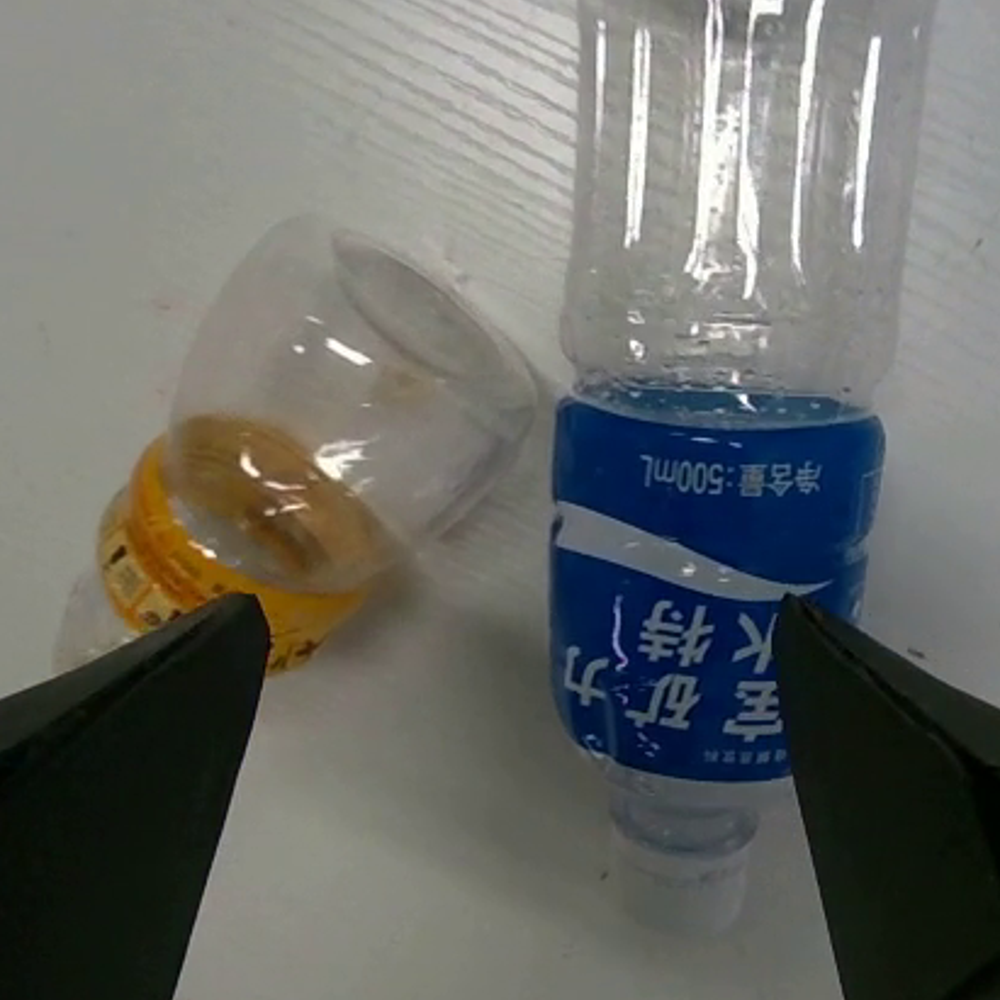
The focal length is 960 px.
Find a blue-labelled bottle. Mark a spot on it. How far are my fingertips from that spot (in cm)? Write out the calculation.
Where the fingertips would meet: pixel (517, 617), depth ≈ 14.9 cm
Blue-labelled bottle: pixel (755, 40), depth ≈ 20.5 cm
Ahead = object depth - fingertip depth = 20.5 - 14.9 = 5.6 cm
Right of the fingertips ≈ 4.9 cm
Down from the fingertips ≈ -11.9 cm
Straight-line distance = √(ahead² + right² + down²) = √(5.6² + 4.9² + (-11.9)²) = 14.0 cm
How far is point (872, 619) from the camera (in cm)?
22.9
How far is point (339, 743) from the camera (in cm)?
25.3
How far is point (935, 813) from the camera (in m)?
0.089
